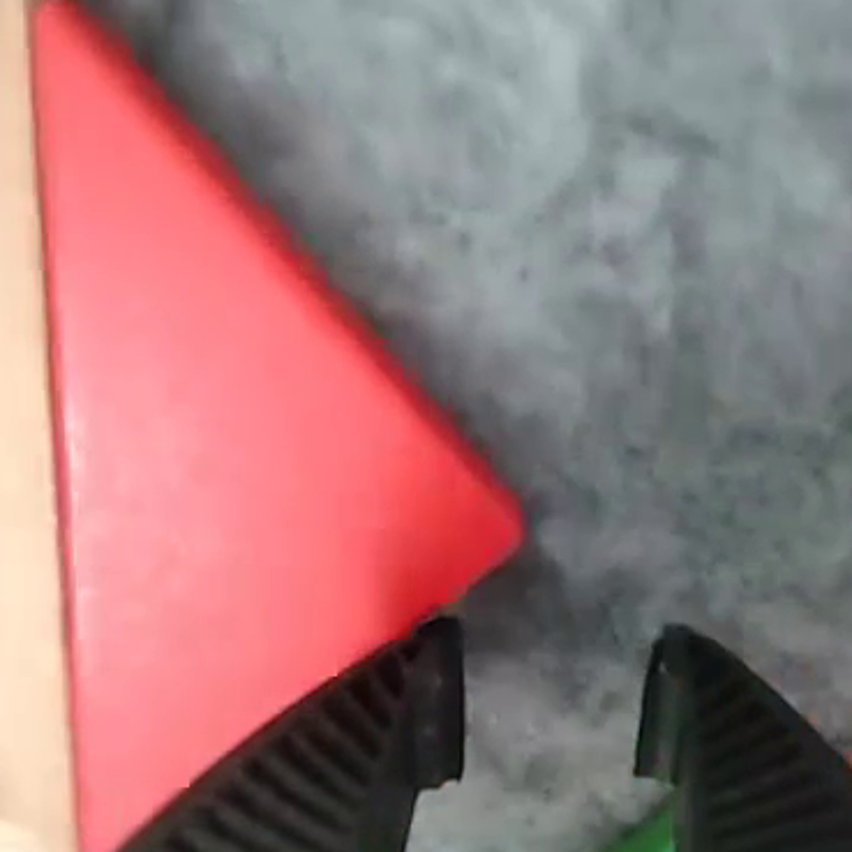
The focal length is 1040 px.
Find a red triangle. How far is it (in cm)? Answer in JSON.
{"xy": [273, 504], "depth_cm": 11.0}
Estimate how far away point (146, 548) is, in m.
0.112
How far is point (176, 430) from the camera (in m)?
0.107
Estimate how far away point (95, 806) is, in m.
0.122
